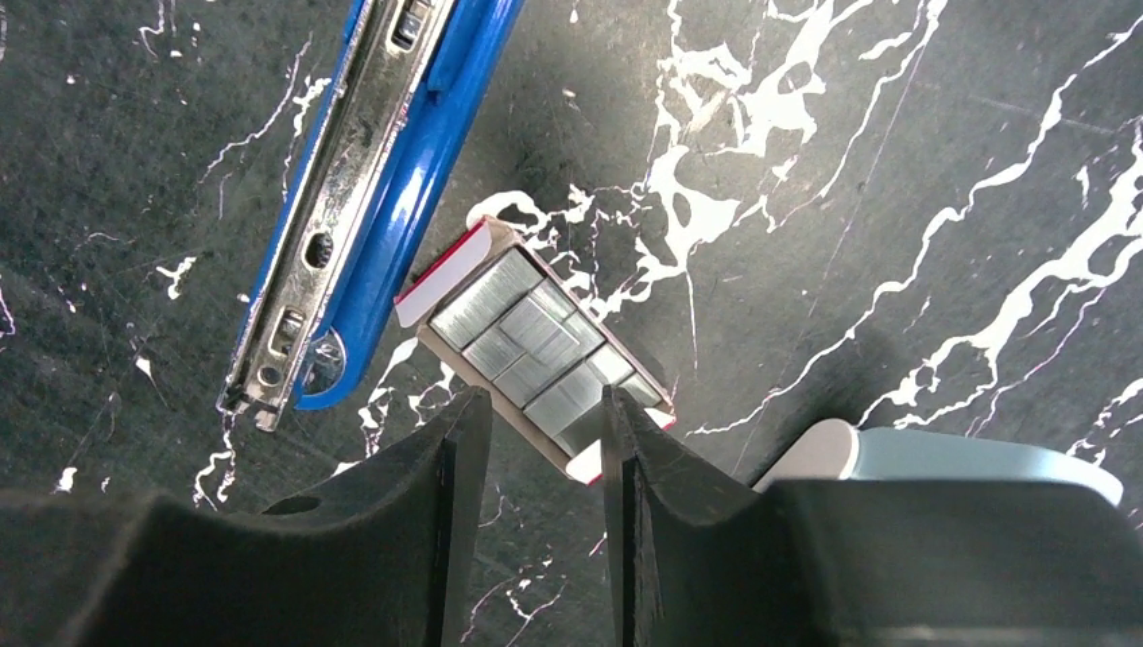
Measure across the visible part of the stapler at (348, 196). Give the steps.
True span ~ 3.6 cm
Edges: (296, 174), (425, 229)
Span in pixels = sqrt((425 - 296)**2 + (229 - 174)**2) = 140 px
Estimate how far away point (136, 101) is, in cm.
15.2
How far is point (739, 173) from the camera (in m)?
0.16
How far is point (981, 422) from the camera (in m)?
0.19
